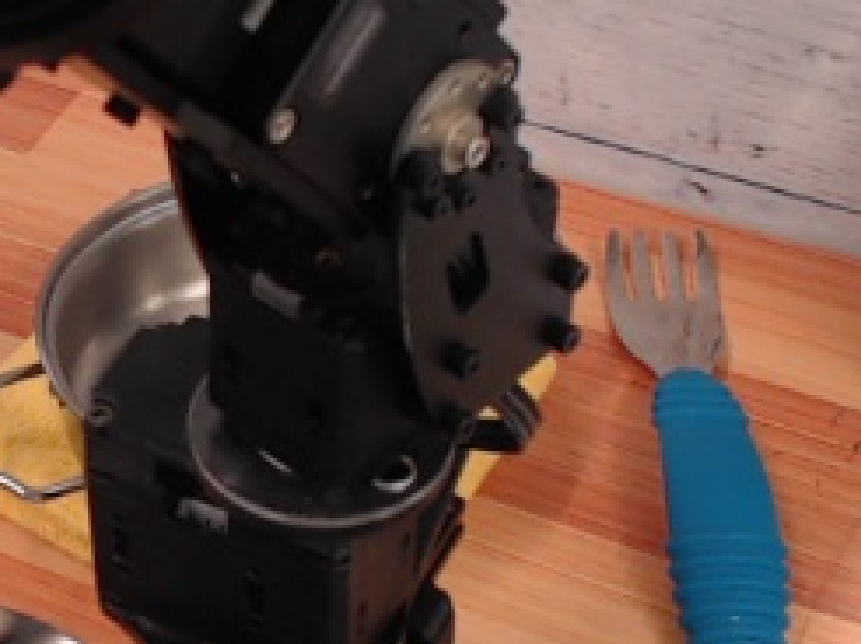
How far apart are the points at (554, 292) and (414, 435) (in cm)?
2.9
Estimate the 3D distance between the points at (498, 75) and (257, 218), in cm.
4.6
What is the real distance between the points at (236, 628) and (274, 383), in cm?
5.3
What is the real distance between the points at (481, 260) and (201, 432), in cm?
5.3
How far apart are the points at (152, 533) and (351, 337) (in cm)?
6.3
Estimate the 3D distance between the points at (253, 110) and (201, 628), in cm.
12.6
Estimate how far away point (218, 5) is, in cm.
22.9
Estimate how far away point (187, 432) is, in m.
0.32
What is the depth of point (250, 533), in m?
0.32
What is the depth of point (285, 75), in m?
0.24
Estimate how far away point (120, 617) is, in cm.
35.3
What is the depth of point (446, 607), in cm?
37.0
